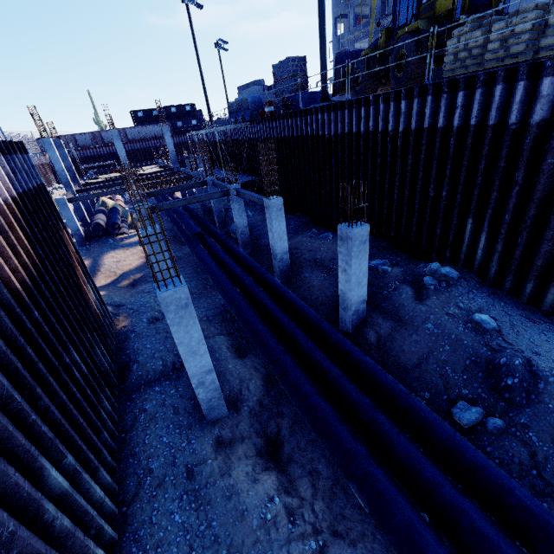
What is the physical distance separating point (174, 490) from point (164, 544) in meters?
0.93

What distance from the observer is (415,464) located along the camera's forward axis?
4871mm

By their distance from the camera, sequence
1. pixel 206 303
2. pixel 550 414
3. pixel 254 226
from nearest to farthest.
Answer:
pixel 550 414 → pixel 206 303 → pixel 254 226

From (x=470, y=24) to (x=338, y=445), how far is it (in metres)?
12.0

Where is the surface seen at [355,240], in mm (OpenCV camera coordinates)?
(2129, -1000, 7527)

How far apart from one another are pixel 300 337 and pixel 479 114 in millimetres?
8080

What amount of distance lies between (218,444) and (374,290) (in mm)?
7027

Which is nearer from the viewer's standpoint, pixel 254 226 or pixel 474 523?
pixel 474 523

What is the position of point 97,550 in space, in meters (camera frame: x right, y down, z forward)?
(-3.12, 4.75, 4.80)

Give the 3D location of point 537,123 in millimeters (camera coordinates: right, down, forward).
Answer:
(6350, -3751, 6762)

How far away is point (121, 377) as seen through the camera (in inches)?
374

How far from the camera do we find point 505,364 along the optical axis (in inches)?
259

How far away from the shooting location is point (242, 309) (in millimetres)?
9719

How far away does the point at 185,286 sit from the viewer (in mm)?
5801

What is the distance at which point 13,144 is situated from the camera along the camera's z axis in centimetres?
771

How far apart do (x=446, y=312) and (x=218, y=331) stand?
8406mm

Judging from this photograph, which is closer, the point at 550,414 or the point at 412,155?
the point at 550,414

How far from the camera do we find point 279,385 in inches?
362

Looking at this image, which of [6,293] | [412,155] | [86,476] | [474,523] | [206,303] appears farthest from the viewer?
[206,303]

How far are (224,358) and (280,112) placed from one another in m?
16.2

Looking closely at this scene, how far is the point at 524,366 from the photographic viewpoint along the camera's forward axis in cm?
643

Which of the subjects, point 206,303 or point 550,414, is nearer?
point 550,414

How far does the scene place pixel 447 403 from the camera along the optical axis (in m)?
6.94
